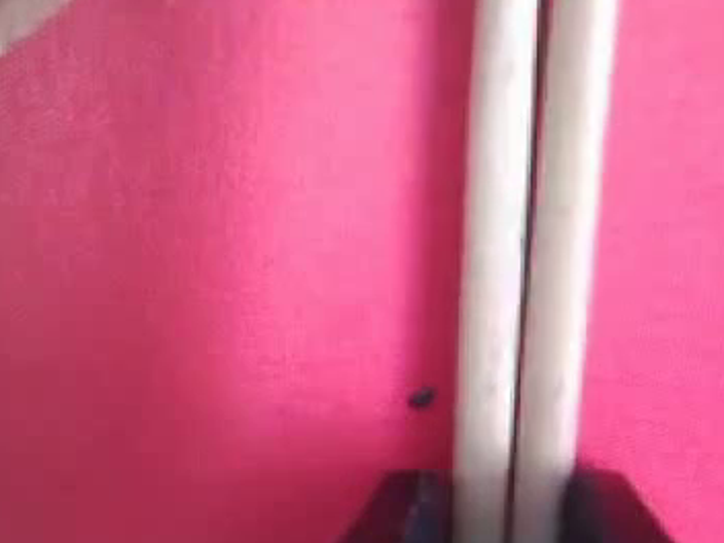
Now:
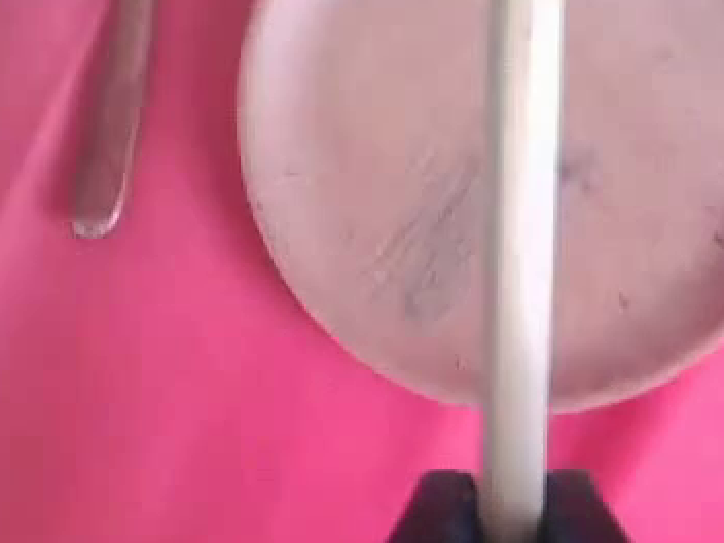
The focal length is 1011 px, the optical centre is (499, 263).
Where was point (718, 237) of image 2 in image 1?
out of view
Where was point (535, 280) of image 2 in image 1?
moved
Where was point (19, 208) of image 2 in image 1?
out of view
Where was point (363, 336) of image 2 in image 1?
out of view
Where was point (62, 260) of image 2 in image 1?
out of view
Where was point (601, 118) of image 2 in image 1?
out of view
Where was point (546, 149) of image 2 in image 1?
moved
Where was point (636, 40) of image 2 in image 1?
out of view
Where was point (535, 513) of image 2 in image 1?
on the gripper
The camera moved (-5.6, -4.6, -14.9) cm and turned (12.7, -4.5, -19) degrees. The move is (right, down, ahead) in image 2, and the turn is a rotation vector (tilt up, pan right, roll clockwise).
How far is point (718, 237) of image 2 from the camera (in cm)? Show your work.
In image 1: out of view, so can't triangulate
Estimated depth ≈ 25.3 cm
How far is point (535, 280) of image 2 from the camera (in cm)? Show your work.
In image 1: it moved, so can't triangulate
Estimated depth ≈ 9.7 cm
